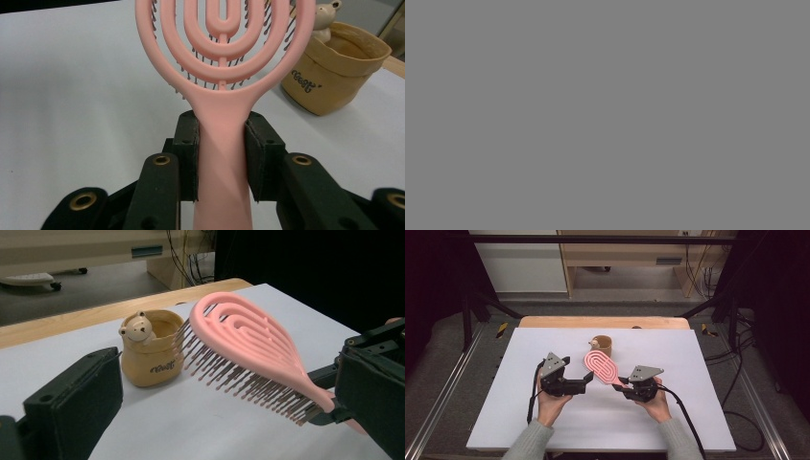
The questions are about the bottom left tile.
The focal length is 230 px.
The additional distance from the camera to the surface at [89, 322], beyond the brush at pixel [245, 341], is 0.312m.
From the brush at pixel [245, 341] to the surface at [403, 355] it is 0.154m.
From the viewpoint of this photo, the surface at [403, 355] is 0.184m away.
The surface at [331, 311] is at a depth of 1.251m.
